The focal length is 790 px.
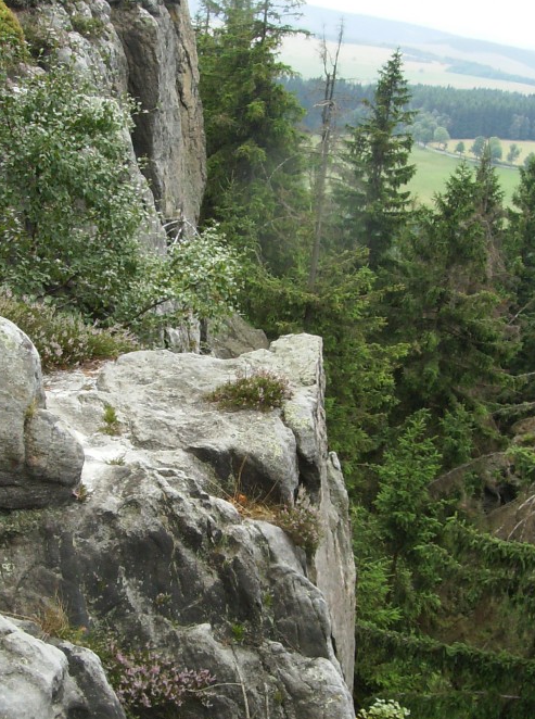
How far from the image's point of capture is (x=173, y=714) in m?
6.82

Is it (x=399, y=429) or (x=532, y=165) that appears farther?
(x=532, y=165)

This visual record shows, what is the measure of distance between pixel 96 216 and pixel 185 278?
1974mm

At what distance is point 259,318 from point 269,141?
14.9 m

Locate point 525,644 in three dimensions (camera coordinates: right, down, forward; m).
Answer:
(5.96, 6.57, 17.97)

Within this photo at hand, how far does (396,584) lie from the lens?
20.0 m

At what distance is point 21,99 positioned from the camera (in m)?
13.9

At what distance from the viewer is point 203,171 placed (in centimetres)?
3557

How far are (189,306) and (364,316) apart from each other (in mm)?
13082

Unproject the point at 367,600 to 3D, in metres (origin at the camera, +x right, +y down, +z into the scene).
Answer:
(2.31, 5.55, 17.97)

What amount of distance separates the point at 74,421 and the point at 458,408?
20033mm

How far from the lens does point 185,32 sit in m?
33.7

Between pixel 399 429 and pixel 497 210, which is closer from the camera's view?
pixel 399 429

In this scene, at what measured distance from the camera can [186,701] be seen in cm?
685

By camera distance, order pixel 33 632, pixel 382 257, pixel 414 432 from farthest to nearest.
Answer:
pixel 382 257
pixel 414 432
pixel 33 632

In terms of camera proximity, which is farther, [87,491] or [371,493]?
[371,493]

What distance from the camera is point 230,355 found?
22.7 m

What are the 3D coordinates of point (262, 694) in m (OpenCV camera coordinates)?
(-0.05, 3.13, 7.19)

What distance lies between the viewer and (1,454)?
23.4 feet

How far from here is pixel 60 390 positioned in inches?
401

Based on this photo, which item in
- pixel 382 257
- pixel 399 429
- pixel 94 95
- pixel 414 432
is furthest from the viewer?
pixel 382 257

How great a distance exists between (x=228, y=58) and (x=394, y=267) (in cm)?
1235

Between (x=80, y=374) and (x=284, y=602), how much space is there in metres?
4.84
